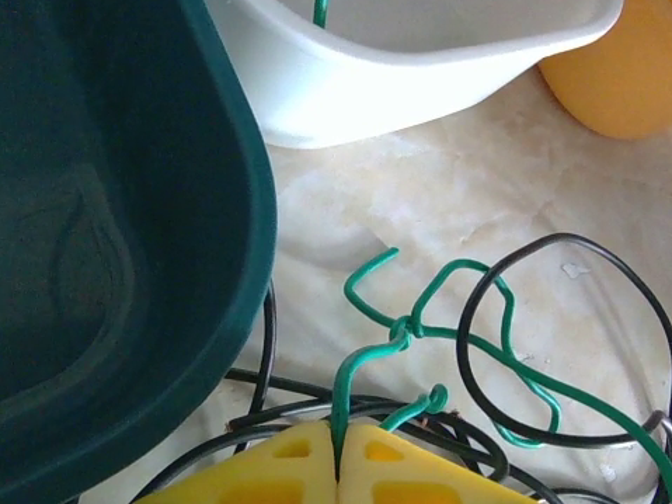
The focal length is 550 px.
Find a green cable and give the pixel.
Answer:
(375, 351)

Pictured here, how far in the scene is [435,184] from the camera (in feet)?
0.69

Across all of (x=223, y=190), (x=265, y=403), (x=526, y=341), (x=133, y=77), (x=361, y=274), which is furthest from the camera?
(x=526, y=341)

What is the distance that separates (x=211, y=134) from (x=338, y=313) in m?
0.08

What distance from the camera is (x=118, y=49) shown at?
0.13 meters

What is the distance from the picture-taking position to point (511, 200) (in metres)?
0.23

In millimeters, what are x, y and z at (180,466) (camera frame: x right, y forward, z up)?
(-39, 137, -54)

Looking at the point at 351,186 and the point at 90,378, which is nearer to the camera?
the point at 90,378

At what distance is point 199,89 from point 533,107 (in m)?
0.19

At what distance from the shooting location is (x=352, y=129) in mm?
181

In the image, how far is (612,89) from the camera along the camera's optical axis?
9.12 inches

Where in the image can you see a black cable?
(567,333)

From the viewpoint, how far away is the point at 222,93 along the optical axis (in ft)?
0.34

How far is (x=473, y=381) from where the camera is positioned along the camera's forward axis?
183mm

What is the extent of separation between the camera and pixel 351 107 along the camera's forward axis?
0.15m

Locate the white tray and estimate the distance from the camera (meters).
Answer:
(455, 52), 0.138 meters

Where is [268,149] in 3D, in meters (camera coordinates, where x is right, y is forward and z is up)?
(-0.023, 0.185, 0.034)

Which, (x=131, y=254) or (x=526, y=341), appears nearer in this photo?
(x=131, y=254)

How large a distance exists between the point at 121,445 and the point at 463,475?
1.89 inches
